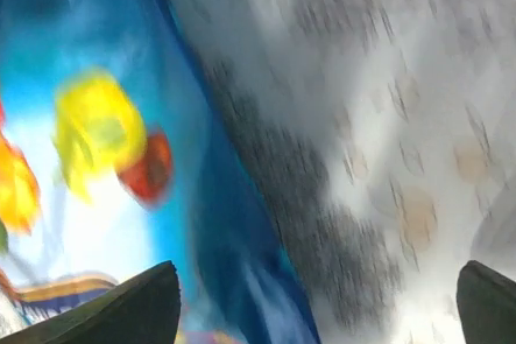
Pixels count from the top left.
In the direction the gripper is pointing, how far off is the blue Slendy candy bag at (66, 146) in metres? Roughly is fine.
About 0.04 m
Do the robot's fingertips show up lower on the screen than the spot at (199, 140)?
Yes
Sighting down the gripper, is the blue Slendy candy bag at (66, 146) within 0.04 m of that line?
No
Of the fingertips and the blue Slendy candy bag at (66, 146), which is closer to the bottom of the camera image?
The fingertips
